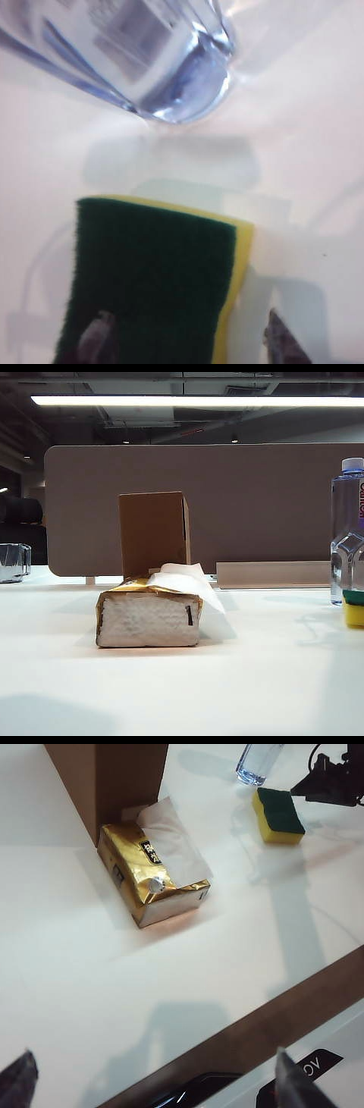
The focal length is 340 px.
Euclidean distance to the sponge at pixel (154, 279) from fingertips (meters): 0.042
